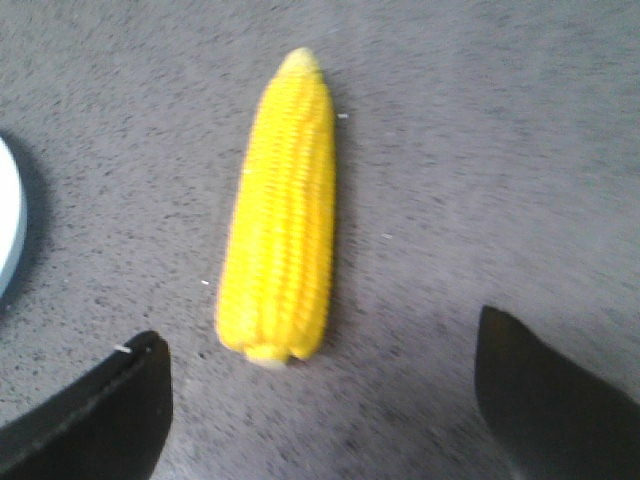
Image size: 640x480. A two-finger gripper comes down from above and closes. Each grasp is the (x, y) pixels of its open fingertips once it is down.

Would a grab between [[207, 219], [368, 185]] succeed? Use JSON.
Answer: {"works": true}

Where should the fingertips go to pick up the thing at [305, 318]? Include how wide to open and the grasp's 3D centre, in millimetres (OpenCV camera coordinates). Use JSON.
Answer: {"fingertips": [[229, 190], [355, 197]], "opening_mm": 70, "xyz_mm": [-14, -19, 271]}

